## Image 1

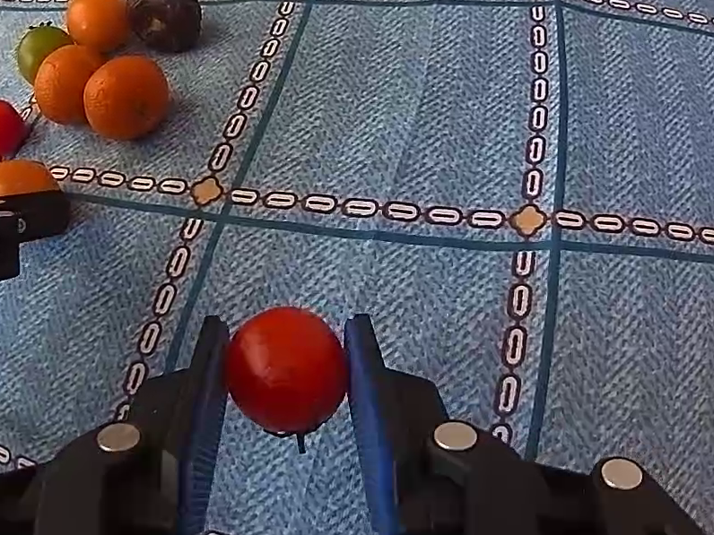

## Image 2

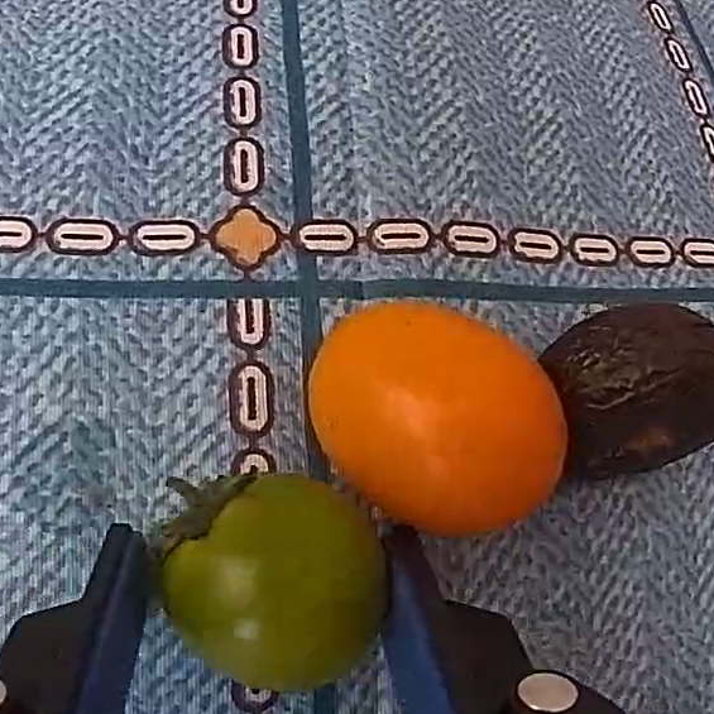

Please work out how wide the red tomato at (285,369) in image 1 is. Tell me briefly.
About 1.1 inches, judging by the image.
